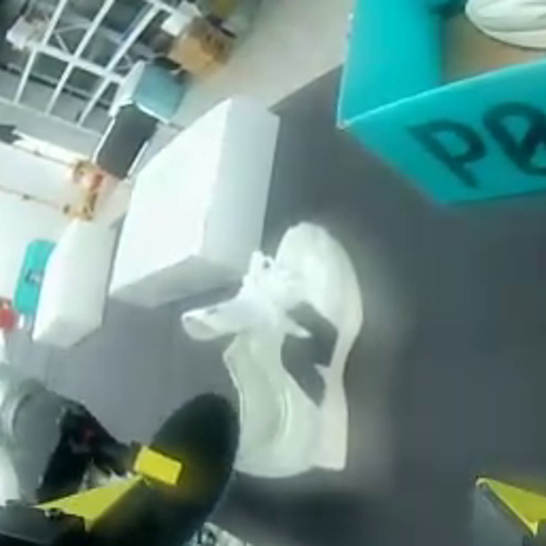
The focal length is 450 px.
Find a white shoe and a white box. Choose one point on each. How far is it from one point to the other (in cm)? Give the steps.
White shoe: pixel (300, 296), depth ~ 47.0 cm
White box: pixel (196, 211), depth ~ 61.9 cm
Gap in the image plane ~ 20.6 cm
Depth gap = 61.9 - 47.0 = 14.9 cm
Straight-line distance = sqrt(gap in the image plane**2 + depth gap**2) = sqrt(20.6**2 + 14.9**2) = 25.4 cm
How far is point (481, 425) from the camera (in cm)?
36.4
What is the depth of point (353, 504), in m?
0.441
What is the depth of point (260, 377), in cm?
44.6
